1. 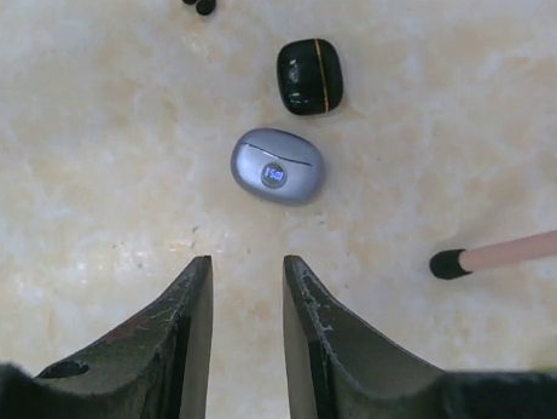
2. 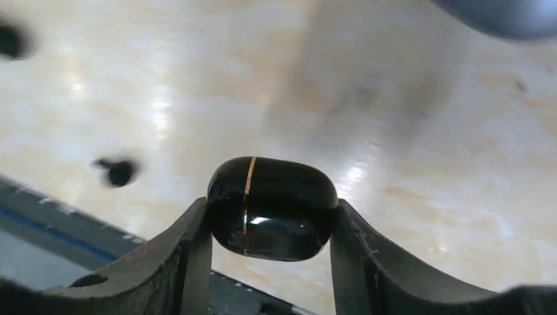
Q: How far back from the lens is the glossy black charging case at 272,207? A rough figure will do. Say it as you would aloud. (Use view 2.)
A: five inches
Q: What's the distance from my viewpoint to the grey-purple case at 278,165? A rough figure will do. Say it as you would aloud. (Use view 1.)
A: fourteen inches
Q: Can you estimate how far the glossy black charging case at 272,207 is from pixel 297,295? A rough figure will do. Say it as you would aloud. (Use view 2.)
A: eight inches
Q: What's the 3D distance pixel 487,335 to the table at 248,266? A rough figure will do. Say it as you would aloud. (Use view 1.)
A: seven inches
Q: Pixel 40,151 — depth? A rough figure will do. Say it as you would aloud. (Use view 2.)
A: ten inches
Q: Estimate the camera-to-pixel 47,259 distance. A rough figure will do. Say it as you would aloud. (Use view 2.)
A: seventeen inches
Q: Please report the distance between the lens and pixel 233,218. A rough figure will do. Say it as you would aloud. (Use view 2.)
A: five inches
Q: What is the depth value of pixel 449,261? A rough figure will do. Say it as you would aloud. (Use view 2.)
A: eight inches
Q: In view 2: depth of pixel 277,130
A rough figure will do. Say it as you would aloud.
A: seven inches
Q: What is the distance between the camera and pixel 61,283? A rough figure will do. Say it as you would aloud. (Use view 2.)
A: nineteen inches
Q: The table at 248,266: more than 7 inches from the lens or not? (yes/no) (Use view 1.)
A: yes
